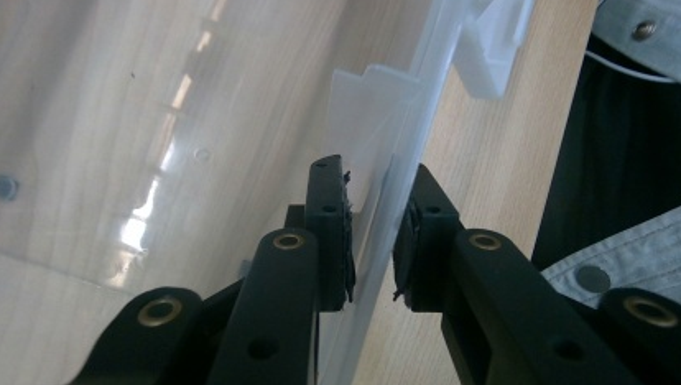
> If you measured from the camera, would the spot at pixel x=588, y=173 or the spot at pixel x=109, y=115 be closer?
The spot at pixel x=109, y=115.
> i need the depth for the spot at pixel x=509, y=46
12.1 cm.
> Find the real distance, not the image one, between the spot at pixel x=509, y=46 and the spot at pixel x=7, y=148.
21.9 cm.
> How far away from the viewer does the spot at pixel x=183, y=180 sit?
17.0 cm.
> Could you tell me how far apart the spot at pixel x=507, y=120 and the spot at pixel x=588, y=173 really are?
5.9 cm.
